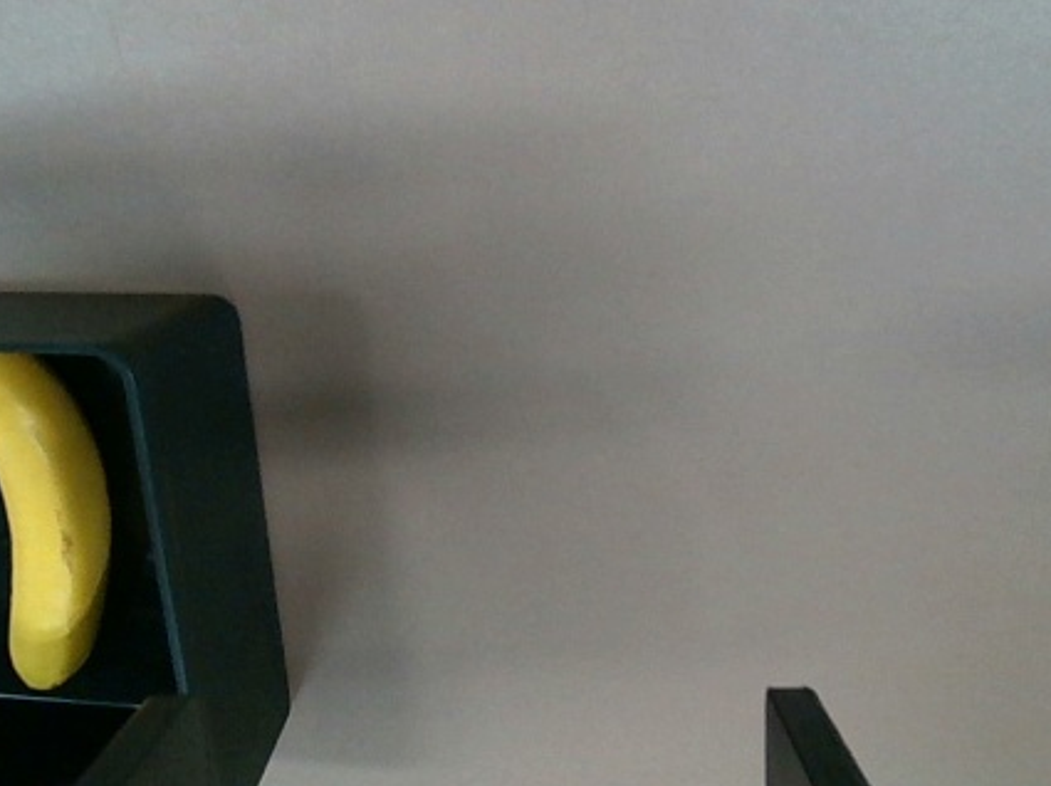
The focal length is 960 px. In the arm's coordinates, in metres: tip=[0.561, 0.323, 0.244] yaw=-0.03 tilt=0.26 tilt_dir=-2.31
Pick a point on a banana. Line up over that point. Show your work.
Banana: pixel (23, 414)
Spot straight below the gripper: (616, 323)
Offset right in the image ≈ -0.245 m
Offset up in the image ≈ -0.036 m
Image right, in the arm's axes = (cos(yaw), sin(yaw)) = (cos(-0.03), sin(-0.03)) = (1.000, -0.030)
Image up, in the arm's axes = (-sin(yaw), cos(yaw)) = (0.030, 1.000)
Move = offset right × image right + offset up × image up = -0.245 × (1.000, -0.030) + (-0.036) × (0.030, 1.000) = (-0.246, -0.029) m
Goal = tip + move = (0.561, 0.323) + (-0.246, -0.029) = (0.315, 0.294) m
Distance to move = √((-0.246)² + (-0.029)²) = 0.248 m
Lined up before moving (within 0.02 m)? 0.248 ≥ 0.02, so no
